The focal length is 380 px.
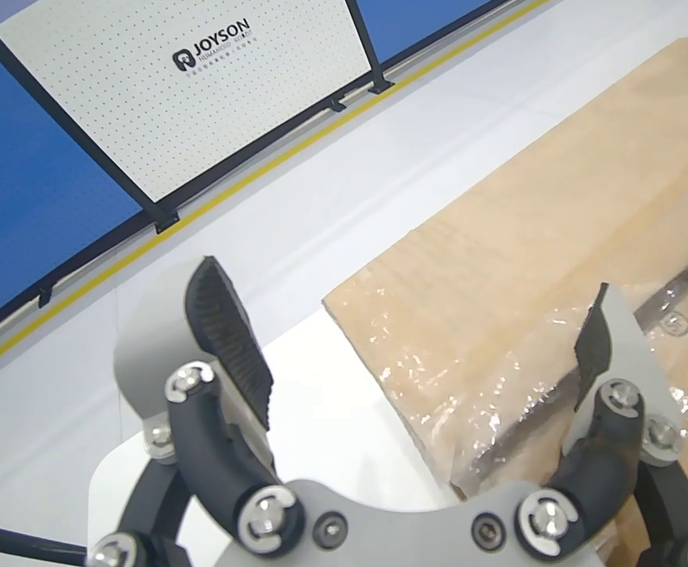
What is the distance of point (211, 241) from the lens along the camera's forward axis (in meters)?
1.944

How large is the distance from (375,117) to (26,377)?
82.79 inches

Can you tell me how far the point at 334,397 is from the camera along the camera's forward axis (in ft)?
1.171

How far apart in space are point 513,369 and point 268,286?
147.6 centimetres

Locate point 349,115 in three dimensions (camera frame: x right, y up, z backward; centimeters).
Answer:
(3.0, 100.6, -222.4)

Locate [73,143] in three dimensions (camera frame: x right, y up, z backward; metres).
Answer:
(-1.248, 0.645, -1.866)

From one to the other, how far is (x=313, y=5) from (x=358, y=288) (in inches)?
90.98

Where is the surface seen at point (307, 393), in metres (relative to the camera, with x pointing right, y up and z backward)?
(-0.034, -0.105, -0.373)

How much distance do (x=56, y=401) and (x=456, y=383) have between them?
1.979 metres

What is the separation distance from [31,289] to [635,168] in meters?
2.676

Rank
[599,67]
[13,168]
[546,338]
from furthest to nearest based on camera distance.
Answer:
[13,168], [599,67], [546,338]

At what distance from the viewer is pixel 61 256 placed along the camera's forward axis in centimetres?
213.1

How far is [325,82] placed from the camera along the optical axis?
86.13 inches

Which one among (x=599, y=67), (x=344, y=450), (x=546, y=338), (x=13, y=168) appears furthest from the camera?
(x=13, y=168)

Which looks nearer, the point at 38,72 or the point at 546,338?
the point at 546,338

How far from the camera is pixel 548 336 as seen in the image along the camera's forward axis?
10.5cm

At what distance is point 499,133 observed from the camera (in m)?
1.525

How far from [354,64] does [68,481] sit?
7.666 feet

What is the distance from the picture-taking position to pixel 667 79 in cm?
18.8

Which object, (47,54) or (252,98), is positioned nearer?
(47,54)

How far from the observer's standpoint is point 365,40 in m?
2.141

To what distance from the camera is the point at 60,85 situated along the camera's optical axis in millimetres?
1718

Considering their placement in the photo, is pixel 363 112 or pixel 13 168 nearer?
pixel 13 168
